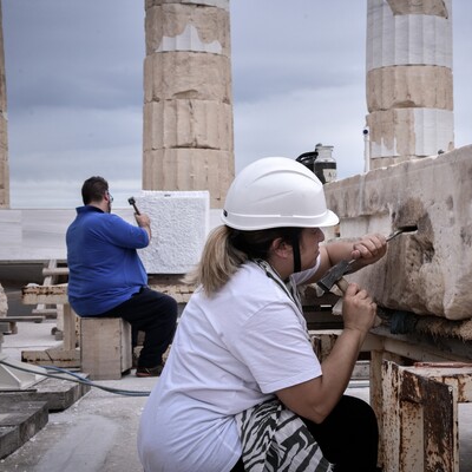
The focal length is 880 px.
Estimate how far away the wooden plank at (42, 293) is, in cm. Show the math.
Edge pixels: (22, 295), (67, 294)
Physical size ≈ 35.7 cm
Size in the image = √((67 − 22)² + (295 − 294)²) = 45 px
Distance from the camera = focal length × physical size ÷ size in the image = 880 × 35.7 ÷ 45 = 698.1 cm
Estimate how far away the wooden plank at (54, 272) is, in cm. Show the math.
Edge pixels: (42, 272), (69, 271)
Physical size ≈ 28.8 cm
Size in the image = √((69 − 42)² + (272 − 271)²) = 27 px
Distance from the camera = focal length × physical size ÷ size in the image = 880 × 28.8 ÷ 27 = 938.7 cm
